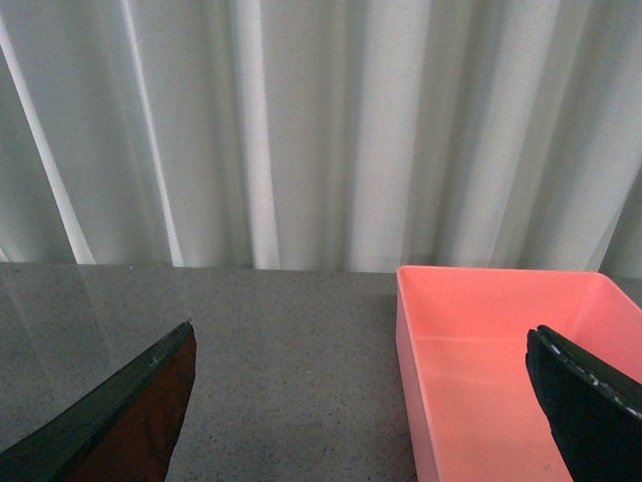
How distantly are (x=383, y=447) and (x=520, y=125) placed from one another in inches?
16.87

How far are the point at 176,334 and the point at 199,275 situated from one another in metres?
0.576

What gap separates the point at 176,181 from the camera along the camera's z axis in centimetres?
58.2

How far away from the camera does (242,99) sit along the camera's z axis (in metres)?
0.535

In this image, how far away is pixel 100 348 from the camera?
0.498 m

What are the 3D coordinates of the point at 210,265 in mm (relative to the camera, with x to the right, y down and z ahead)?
(-189, 33, 679)

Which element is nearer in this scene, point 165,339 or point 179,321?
point 165,339

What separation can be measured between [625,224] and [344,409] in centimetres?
52.3

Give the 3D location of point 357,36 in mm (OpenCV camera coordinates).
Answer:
(46, -263, 499)

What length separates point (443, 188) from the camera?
0.624 metres

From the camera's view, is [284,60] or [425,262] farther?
[425,262]

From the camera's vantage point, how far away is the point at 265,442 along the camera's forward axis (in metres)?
0.388

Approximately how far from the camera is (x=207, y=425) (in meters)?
0.404

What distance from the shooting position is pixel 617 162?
1.752 ft

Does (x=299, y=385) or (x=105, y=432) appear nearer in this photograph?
(x=105, y=432)

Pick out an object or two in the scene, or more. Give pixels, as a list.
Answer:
- pink bin (501, 362)

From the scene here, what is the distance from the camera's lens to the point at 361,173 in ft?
1.915

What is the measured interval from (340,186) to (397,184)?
8.9 cm
